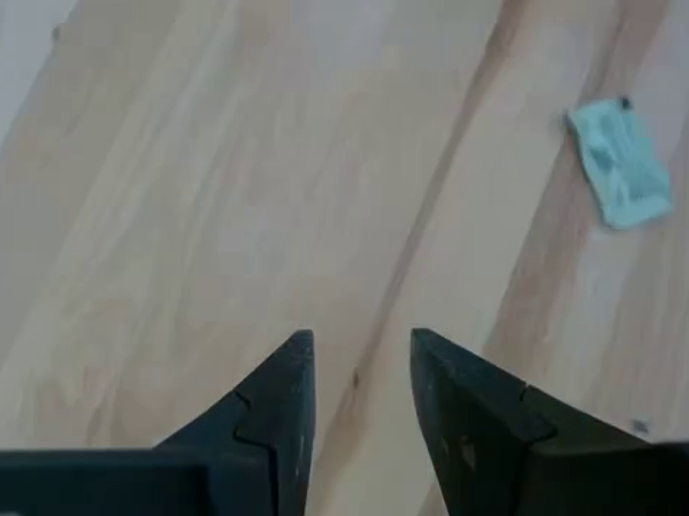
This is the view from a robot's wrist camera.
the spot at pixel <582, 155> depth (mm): 203
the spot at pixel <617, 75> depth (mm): 213
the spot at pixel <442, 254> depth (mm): 199
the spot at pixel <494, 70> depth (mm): 211
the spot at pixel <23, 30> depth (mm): 205
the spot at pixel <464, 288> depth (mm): 197
